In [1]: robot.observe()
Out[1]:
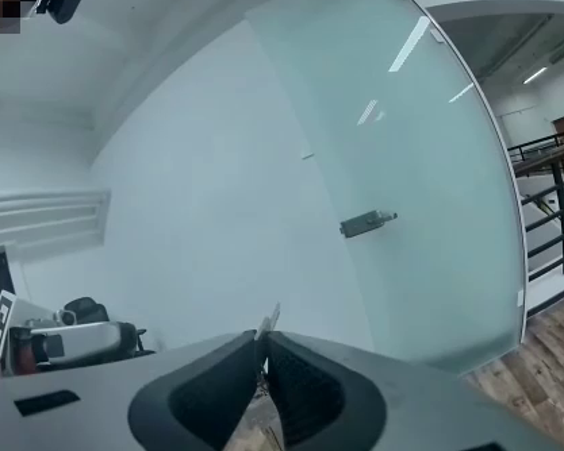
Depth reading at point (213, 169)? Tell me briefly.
The z-distance from the camera to point (213, 169) is 110.5 cm.
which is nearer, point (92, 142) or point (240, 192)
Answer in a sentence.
Comparing point (92, 142) with point (240, 192), the nearer to the camera is point (240, 192).
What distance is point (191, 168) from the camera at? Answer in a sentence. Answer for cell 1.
From the look of it, point (191, 168) is 115.9 cm from the camera.
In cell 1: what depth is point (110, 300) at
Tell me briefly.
Point (110, 300) has a depth from the camera of 162.2 cm.
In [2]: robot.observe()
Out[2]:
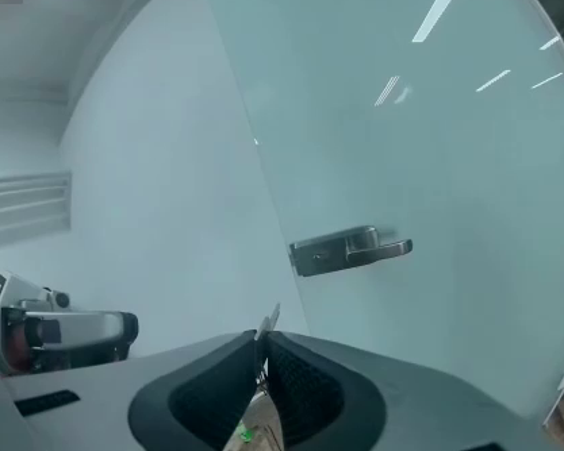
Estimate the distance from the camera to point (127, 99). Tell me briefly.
From the lens, point (127, 99) is about 71.4 cm away.
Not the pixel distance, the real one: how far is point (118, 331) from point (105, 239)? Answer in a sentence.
Point (105, 239) lies at a distance from point (118, 331) of about 116.2 cm.
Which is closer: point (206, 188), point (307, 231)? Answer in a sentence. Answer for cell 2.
The nearer to the camera, of point (206, 188) and point (307, 231), is point (307, 231).
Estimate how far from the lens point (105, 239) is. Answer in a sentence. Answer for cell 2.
From where the picture was taken, point (105, 239) is about 90.9 cm away.
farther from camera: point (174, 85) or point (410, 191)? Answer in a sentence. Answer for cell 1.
Between point (410, 191) and point (174, 85), the one that lies farther from the camera is point (174, 85).
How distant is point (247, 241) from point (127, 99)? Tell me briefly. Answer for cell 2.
The distance of point (127, 99) from point (247, 241) is about 92.7 cm.
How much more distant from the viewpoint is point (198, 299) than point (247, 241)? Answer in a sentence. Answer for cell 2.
Point (198, 299) sits deeper in the scene than point (247, 241), by 12.4 cm.
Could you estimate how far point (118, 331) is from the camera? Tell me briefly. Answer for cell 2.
The z-distance from the camera to point (118, 331) is 12.4 cm.
